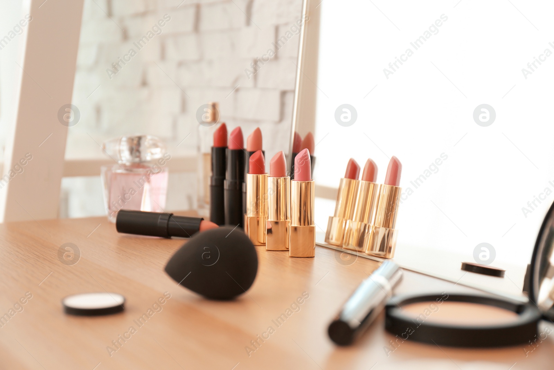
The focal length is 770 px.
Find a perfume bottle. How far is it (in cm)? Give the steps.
Pixel: (205, 153)
Opposite edges: (202, 216), (209, 101)
Size in the image = √((209 - 202)² + (216 - 101)²) = 115 px
True size ≈ 10.3 cm
Distance from the camera = focal length · true size / size in the image = 770 · 10.3 / 115 = 69.0 cm
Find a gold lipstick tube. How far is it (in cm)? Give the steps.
Pixel: (302, 219)
Opposite edges: (302, 181), (302, 256)
Size in the image = 256 - 181 = 75 px
True size ≈ 5.2 cm
Distance from the camera = focal length · true size / size in the image = 770 · 5.2 / 75 = 53.4 cm
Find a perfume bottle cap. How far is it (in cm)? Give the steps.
Pixel: (134, 148)
Opposite edges: (102, 148), (165, 148)
Size in the image = 165 - 102 = 63 px
True size ≈ 5.4 cm
Distance from the camera = focal length · true size / size in the image = 770 · 5.4 / 63 = 66.0 cm
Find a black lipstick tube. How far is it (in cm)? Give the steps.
Pixel: (156, 224)
Opposite edges: (115, 221), (199, 227)
Size in the image = √((199 - 115)² + (227 - 221)²) = 84 px
True size ≈ 6.4 cm
Distance from the camera = focal length · true size / size in the image = 770 · 6.4 / 84 = 58.7 cm
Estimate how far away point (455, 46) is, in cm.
52.6
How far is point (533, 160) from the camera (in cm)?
49.3
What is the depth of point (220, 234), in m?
0.455
